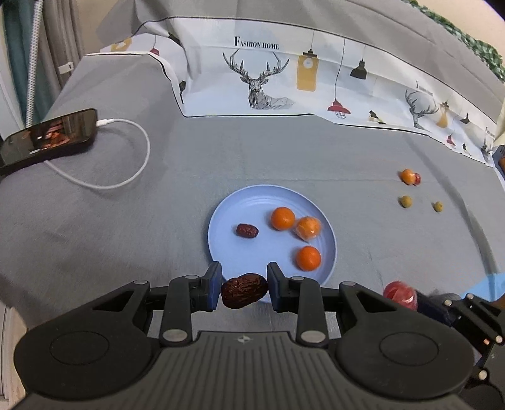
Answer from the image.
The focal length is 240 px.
From the viewpoint of this photo, the grey bed cover at 158,237 is 28.9 cm away.
The plastic-wrapped orange at 308,228 is approximately 4.0 cm in width.
Measured from the camera, the closer of the plastic-wrapped orange at 308,228 and the phone at 50,137 is the phone.
Relative to the camera, the blue plate at 221,218 sits at a depth of 35.3 cm.
